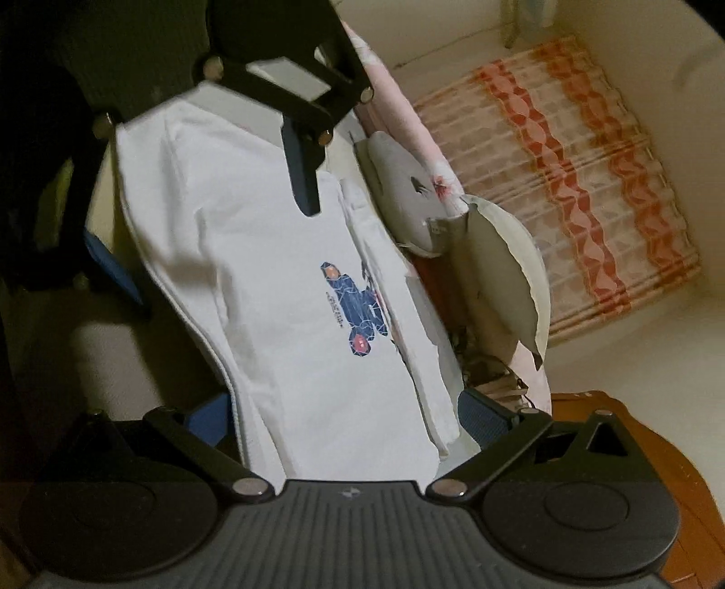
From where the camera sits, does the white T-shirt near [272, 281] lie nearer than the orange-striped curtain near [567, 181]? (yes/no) Yes
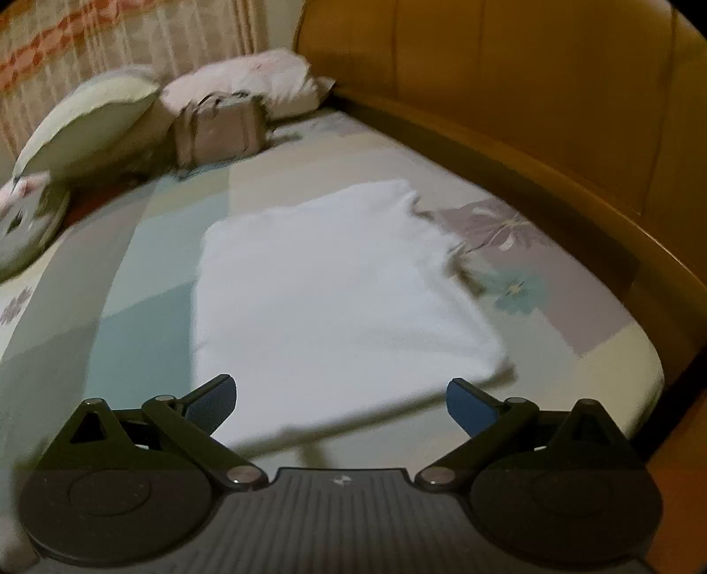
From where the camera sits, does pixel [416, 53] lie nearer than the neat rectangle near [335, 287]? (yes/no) No
